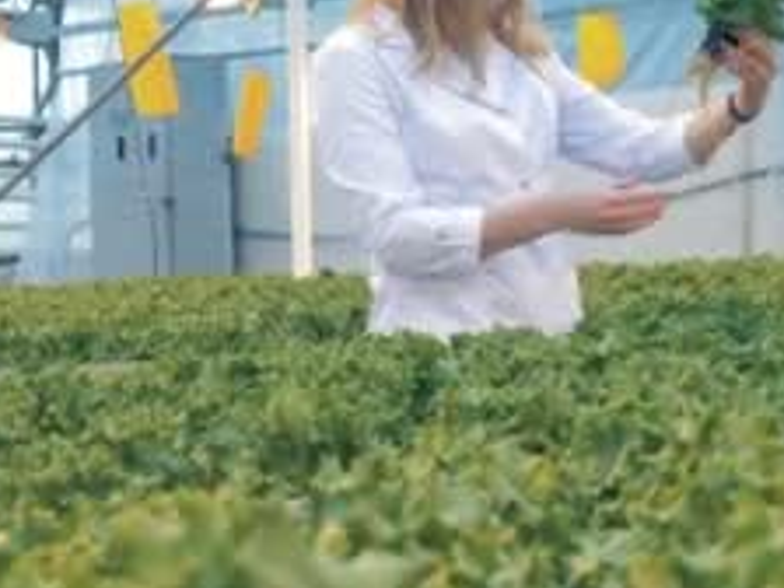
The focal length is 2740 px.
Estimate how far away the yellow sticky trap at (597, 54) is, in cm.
1303.1
